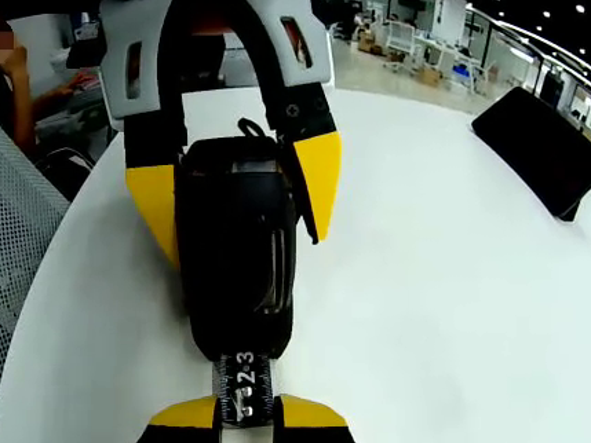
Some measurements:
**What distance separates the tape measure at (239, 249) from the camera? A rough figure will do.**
102 mm

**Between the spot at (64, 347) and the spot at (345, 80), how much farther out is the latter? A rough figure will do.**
2643 mm

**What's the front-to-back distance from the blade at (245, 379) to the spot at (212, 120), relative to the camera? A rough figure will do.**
250 mm

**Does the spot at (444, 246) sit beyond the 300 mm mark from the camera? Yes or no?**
no

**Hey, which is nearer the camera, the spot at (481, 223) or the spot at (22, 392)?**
the spot at (22, 392)

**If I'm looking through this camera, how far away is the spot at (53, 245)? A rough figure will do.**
170 mm

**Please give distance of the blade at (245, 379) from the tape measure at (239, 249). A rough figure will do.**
57 mm

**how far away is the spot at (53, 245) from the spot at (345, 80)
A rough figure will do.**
3072 mm

